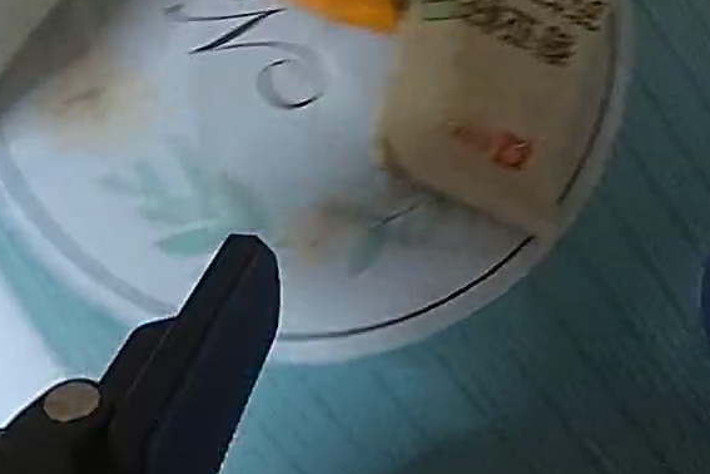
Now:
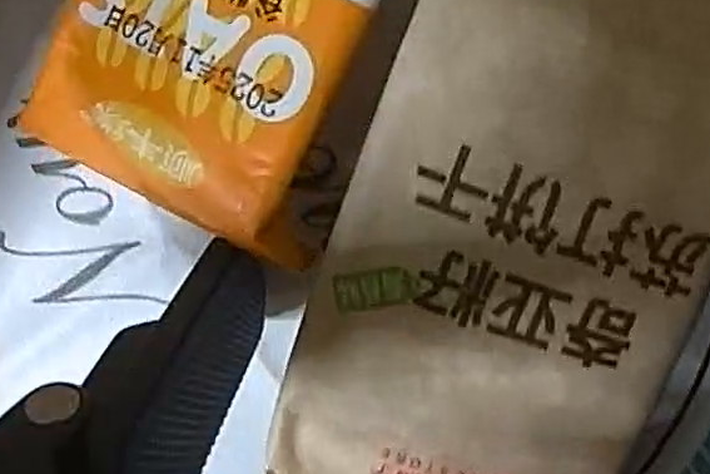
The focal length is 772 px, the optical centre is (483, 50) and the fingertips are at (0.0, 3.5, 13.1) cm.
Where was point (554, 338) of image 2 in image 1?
[533, 45]
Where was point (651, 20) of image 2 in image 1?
out of view
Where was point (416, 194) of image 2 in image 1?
out of view
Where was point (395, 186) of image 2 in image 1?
out of view
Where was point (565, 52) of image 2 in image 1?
out of view
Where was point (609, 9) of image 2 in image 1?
out of view
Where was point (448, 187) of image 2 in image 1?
out of view
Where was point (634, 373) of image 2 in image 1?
[574, 72]
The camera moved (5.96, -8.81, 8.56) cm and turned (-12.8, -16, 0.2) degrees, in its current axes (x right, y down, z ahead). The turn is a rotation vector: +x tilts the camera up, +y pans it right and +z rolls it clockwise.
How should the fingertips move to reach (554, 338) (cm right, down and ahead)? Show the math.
Same point in image 1: (533, 45)
Lens distortion: large, but it has little effect on this depth
Corrected for the turn = (533, 45) rotated by (12.8, 16, -0.2) degrees = (765, -138)
Shift in y = -138 - 338 = -476 px
Pixels from centre = -138 - 50 = -188 px
Depth = (focal length * move down - pixels from centre * move ahead) / shift = (772 * (-8.81) - (-188) * 8.56) / (-476) = (-6801.32 - (-1609.28)) / (-476) = -5192.04 / (-476) = 10.9 cm
Right of the camera ~ 1.1 cm
Down from the camera ~ 4.3 cm
From the fingertips = (right, down, depth) - fingertips = (1.1, 4.3, 10.9) - (0.0, 3.5, 13.1) = (1.1, 0.8, -2.2) cm
Between the fingers? yes
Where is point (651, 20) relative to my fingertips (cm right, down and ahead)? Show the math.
Same point in image 1: out of view, so can't triangulate
Depth ~ 11.5 cm
Right of the camera = (x - centre x) * depth / focal length = (651 - 483) * 11.5 / 772 = 2.5 cm
Down from the camera = (y - centre y) * depth / focal length = (20 - 50) * 11.5 / 772 = -0.4 cm
From the fingertips = (right, down, depth) - fingertips = (2.5, -0.4, 11.5) - (0.0, 3.5, 13.1) = (2.5, -3.9, -1.6) cm
Between the fingers? no
